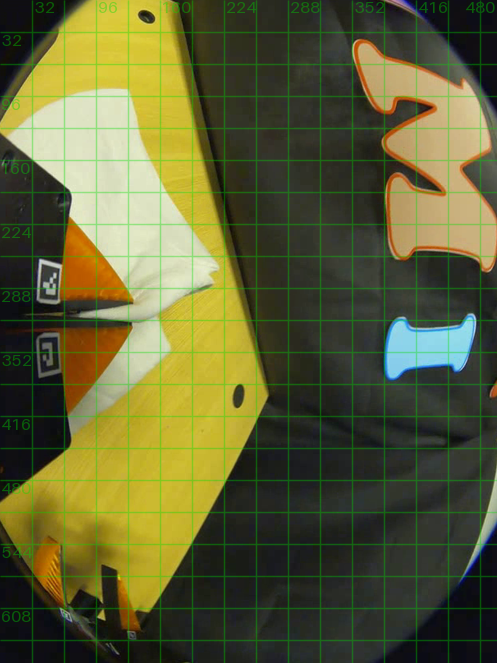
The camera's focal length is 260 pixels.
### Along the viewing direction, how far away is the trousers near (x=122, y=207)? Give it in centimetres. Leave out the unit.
20.8

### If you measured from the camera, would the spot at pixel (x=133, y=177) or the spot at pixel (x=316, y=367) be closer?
spot at pixel (x=133, y=177)

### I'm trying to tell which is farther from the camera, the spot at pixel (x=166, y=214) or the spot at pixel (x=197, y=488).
spot at pixel (x=197, y=488)

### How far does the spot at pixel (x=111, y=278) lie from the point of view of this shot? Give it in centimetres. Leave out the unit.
10.8

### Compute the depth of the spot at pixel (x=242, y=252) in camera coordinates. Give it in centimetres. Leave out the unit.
46.6

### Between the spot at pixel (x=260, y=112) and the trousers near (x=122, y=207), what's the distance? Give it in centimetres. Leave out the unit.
28.3

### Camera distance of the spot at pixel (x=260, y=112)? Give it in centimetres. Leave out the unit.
28.8

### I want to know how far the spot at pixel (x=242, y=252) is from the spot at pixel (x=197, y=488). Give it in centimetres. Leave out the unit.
44.7

